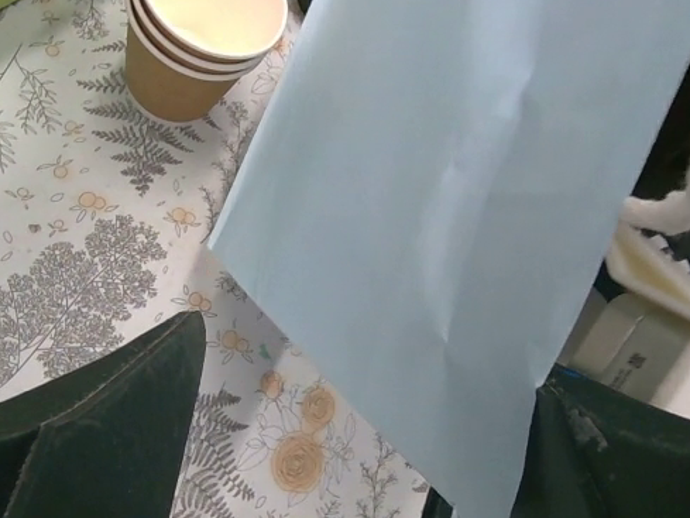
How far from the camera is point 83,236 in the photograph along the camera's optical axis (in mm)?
353

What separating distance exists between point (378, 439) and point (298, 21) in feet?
1.173

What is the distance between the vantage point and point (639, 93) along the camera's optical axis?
102mm

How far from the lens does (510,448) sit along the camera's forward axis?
0.104 m

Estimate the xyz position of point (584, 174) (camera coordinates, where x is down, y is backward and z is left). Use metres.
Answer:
(-0.016, -0.105, -0.045)

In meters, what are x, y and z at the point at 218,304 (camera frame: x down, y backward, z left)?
(0.032, -0.386, 0.089)

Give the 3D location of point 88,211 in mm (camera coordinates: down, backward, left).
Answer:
(-31, -358, 168)

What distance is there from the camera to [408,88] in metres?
0.118

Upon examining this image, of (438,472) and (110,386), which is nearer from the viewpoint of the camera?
(110,386)

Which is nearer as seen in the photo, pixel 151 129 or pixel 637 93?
pixel 637 93

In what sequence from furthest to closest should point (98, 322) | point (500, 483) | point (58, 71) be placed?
point (58, 71) → point (98, 322) → point (500, 483)

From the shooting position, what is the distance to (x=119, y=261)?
0.360 m

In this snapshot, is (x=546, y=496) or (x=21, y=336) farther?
(x=21, y=336)

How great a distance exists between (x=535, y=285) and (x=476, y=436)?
3.3 cm

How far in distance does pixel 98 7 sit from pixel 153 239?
0.581 ft

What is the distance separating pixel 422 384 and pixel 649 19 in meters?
0.082

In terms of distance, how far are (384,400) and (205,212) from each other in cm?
30.5

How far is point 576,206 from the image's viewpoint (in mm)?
106

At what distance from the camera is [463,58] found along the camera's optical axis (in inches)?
4.40

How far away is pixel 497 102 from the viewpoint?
0.108 meters

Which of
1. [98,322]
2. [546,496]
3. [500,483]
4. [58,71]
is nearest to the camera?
[546,496]

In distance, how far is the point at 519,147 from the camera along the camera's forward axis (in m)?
0.106

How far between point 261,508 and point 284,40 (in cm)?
36.9
